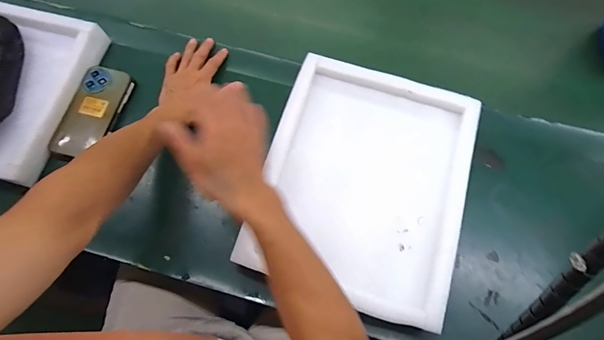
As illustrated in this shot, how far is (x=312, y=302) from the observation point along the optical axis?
0.347m

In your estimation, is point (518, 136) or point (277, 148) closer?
point (277, 148)

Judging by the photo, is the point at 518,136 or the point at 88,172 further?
the point at 518,136

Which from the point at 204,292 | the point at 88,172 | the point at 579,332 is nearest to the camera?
the point at 88,172

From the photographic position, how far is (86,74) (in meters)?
0.593

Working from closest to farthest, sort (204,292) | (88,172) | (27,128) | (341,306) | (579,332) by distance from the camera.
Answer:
(341,306), (88,172), (579,332), (27,128), (204,292)

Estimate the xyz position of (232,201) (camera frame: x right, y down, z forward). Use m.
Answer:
(-0.071, 0.032, 0.364)

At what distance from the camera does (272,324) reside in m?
0.612

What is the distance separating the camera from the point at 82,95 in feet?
1.930

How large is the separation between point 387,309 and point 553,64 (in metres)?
0.616

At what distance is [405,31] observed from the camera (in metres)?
0.779

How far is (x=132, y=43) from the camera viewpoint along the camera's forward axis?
647 millimetres

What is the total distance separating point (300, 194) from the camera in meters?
0.530

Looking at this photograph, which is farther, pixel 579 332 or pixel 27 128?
pixel 27 128

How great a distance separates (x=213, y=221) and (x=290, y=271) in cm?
23.0

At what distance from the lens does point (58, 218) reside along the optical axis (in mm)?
343

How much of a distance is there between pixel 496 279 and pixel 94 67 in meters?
0.713

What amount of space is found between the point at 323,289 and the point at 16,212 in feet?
0.970

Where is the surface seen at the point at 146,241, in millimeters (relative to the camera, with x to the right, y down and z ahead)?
(-228, 106, 530)

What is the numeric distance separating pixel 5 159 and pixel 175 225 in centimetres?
27.3

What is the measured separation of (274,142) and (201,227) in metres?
0.170

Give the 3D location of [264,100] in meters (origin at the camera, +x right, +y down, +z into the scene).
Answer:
(-0.068, -0.125, 0.645)

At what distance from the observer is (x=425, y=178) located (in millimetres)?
544
